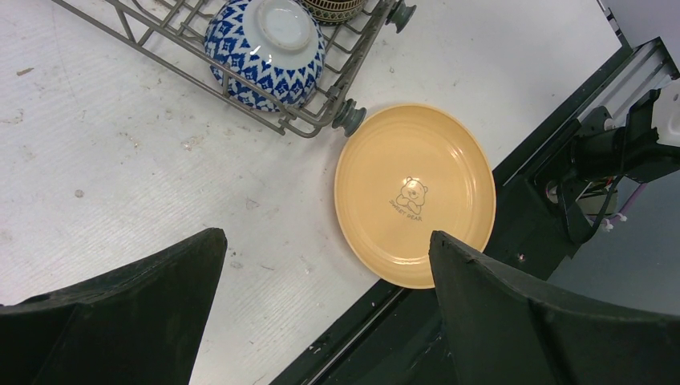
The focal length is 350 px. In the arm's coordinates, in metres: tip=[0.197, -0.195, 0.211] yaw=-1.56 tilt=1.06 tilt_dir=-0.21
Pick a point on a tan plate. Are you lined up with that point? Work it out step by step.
Tan plate: pixel (413, 192)
Where the gripper would land if it went straight down: (260, 240)
Error right in the picture ~ 0.170 m
Error up in the picture ~ 0.055 m
Picture right, in the arm's axes = (cos(yaw), sin(yaw)) = (cos(-1.56), sin(-1.56)) = (0.011, -1.000)
Picture up, in the arm's axes = (-sin(yaw), cos(yaw)) = (1.000, 0.011)
Move = error right * picture right + error up * picture up = 0.170 * (0.011, -1.000) + 0.055 * (1.000, 0.011) = (0.057, -0.169) m
New position = tip + move = (0.197, -0.195) + (0.057, -0.169) = (0.254, -0.364) m
Length of the move = sqrt(0.057**2 + (-0.169)**2) = 0.178 m
Lined up (within 0.02 m)? 0.178 >= 0.02, so no
